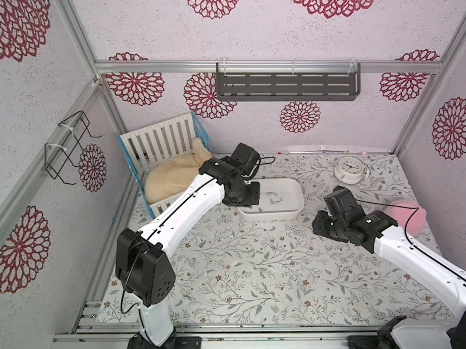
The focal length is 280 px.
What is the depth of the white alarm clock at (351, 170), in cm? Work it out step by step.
Endpoints: (336, 163), (366, 178)
Physical size ~ 13.6 cm
Size in pixels = sqrt((366 - 336)**2 + (178 - 163)**2) = 34 px
Depth = focal length * physical size / size in pixels = 280 * 13.6 / 34 = 112.0 cm
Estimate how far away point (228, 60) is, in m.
0.951
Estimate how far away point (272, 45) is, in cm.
92.2
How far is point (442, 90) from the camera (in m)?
0.986
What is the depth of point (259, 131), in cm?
120.3
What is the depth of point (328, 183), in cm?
114.0
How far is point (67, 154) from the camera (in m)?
0.784
